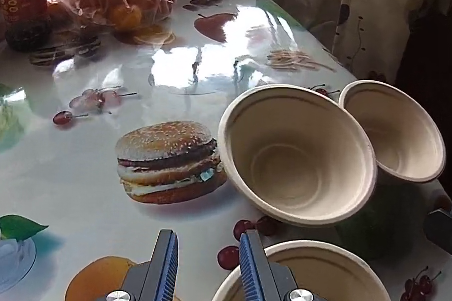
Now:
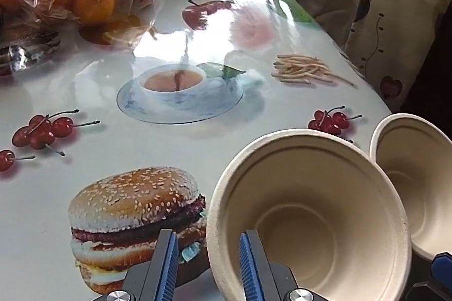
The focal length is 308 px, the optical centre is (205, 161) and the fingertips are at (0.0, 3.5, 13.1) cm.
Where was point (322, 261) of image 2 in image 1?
[308, 185]
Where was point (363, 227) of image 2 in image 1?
[339, 157]
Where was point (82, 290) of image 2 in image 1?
[125, 199]
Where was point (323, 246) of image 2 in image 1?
[309, 175]
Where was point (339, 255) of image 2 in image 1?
[322, 181]
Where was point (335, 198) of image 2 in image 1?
[316, 139]
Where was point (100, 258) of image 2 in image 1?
[139, 177]
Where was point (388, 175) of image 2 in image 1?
[356, 118]
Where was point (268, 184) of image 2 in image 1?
[262, 127]
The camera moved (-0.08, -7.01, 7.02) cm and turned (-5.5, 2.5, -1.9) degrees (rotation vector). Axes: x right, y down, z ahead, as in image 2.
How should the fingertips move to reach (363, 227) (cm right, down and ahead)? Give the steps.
Match in image 1: (339, 157)
Lens distortion: too large to triangulate
Estimated depth ≈ 18.8 cm
Right of the camera ≈ 10.8 cm
Down from the camera ≈ 4.5 cm
Offset = (right, down, depth) - fingertips = (10.8, 4.5, 18.8) - (0.0, 3.5, 13.1) = (10.8, 1.0, 5.7) cm
Is that point where the fingertips would close? no
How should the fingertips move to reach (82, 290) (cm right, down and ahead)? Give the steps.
Match in image 1: (125, 199)
Lens distortion: too large to triangulate
Estimated depth ≈ 15.8 cm
Right of the camera ≈ -7.2 cm
Down from the camera ≈ 7.5 cm
Offset = (right, down, depth) - fingertips = (-7.2, 7.5, 15.8) - (0.0, 3.5, 13.1) = (-7.2, 4.0, 2.7) cm
Is that point where the fingertips would close? no
